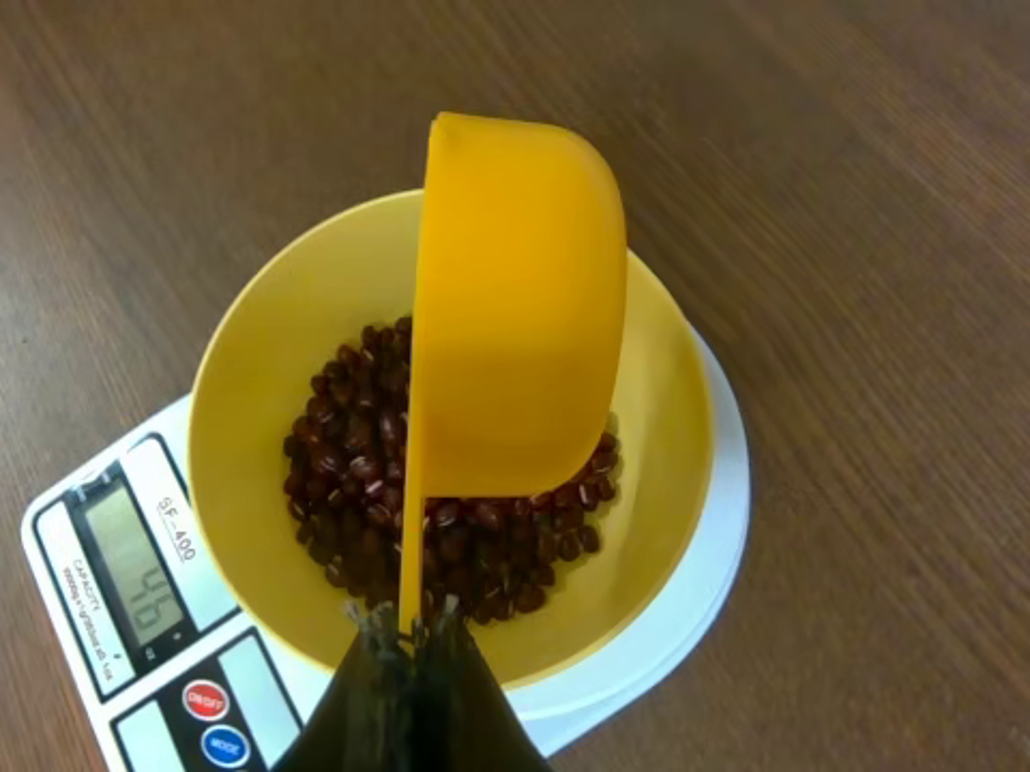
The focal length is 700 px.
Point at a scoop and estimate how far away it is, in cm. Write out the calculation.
Position in the image: (522, 217)
Opposite edges: (411, 371), (612, 386)
Size in the image = √((612 - 411)² + (386 - 371)²) = 202 px
Real size ≈ 3.4 cm
Distance from the camera = focal length × real size / size in the image = 700 × 3.4 / 202 = 11.8 cm
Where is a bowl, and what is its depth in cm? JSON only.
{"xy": [331, 288], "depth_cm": 19.1}
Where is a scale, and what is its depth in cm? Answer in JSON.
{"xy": [198, 689], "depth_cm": 20.8}
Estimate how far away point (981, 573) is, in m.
0.210
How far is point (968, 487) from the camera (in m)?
0.218
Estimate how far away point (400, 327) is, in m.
0.208
